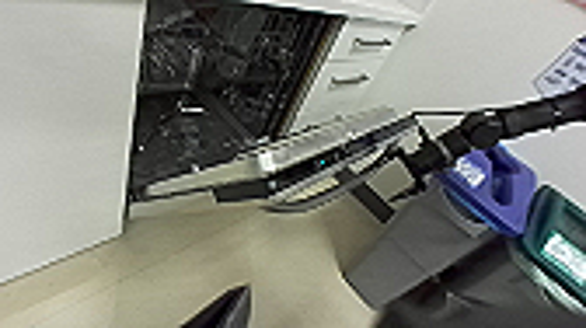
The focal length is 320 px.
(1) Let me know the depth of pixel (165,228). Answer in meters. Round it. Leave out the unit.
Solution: 1.15
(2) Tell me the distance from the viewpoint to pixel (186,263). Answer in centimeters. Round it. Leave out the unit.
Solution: 109
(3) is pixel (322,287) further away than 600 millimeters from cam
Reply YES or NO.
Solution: YES.
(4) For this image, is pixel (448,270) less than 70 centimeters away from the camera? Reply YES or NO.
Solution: NO.
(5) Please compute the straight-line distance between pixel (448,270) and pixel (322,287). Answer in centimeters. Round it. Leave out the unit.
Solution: 46
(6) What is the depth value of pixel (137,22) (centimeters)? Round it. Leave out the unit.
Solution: 54
